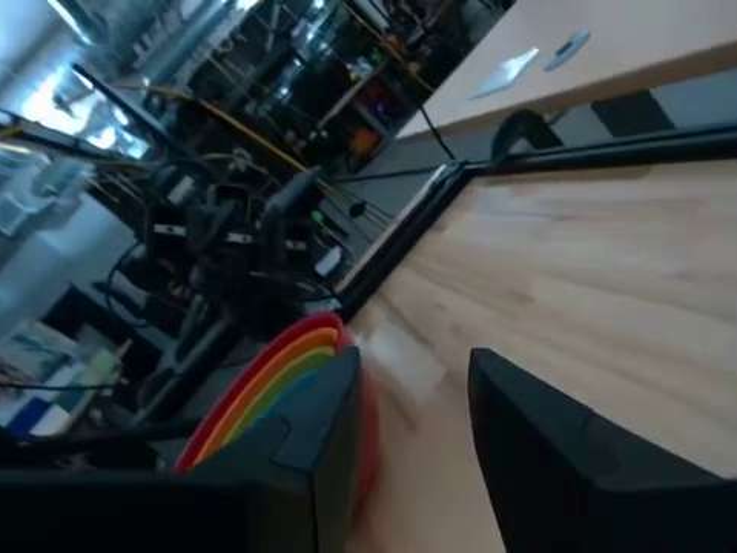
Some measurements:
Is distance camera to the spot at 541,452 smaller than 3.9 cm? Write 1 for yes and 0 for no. 0
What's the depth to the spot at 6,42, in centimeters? Its depth is about 242.8 cm.
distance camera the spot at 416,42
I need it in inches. I'd say 130.6 in.
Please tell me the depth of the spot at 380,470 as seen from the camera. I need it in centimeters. It's about 41.6 cm away.
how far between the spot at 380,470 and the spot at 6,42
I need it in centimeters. That's roughly 299.2 cm.
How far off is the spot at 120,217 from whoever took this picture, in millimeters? 3552 mm or so.
